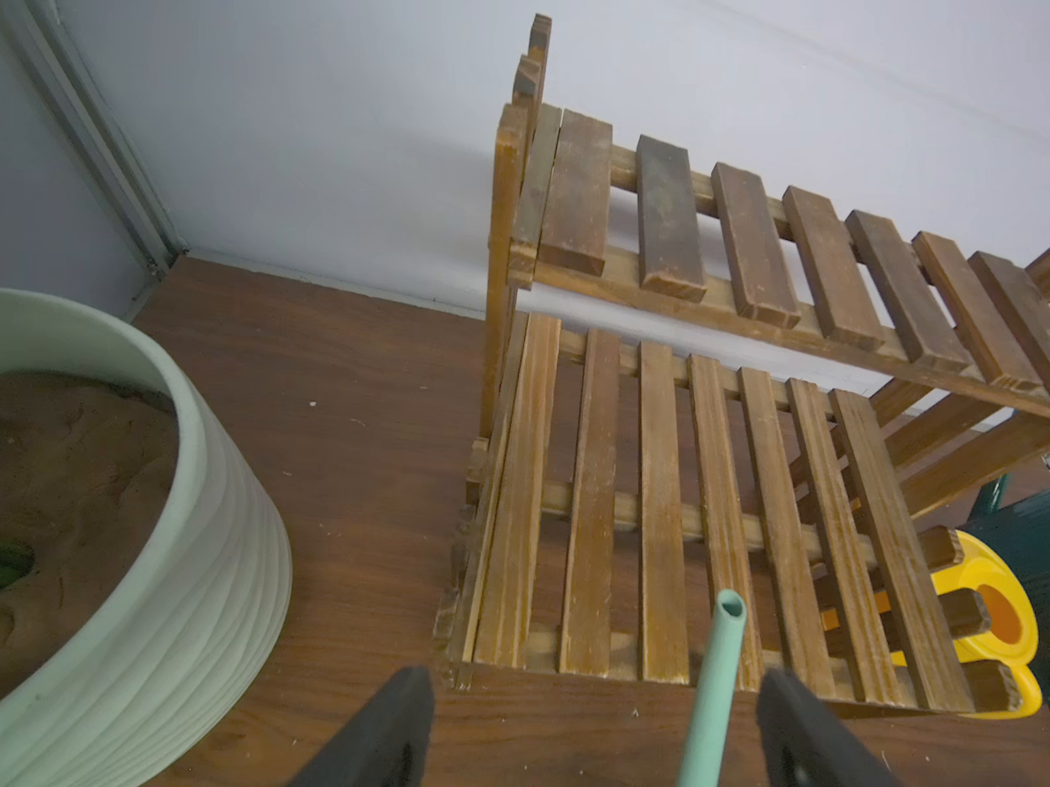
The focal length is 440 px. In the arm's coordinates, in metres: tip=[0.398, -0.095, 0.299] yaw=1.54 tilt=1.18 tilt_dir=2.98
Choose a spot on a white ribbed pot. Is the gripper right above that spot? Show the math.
White ribbed pot: at (155, 667)
Going straight down, the gripper lands at: (476, 772)
Gap right in the picture ≈ -0.147 m
Gap up in the picture ≈ 0.023 m
Picture right, in the arm's axes = (cos(yaw), sin(yaw)) = (cos(1.54), sin(1.54)) = (0.031, 1.000)
Picture up, in the arm's axes = (-sin(yaw), cos(yaw)) = (-1.000, 0.031)
Move = gap right × picture right + gap up × picture up = -0.147 × (0.031, 1.000) + 0.023 × (-1.000, 0.031) = (-0.028, -0.146) m
Goal = tip + move = (0.398, -0.095) + (-0.028, -0.146) = (0.370, -0.241) m
Length of the move = √((-0.028)² + (-0.146)²) = 0.149 m
Lined up (within 0.02 m)? 0.149 ≥ 0.02, so no
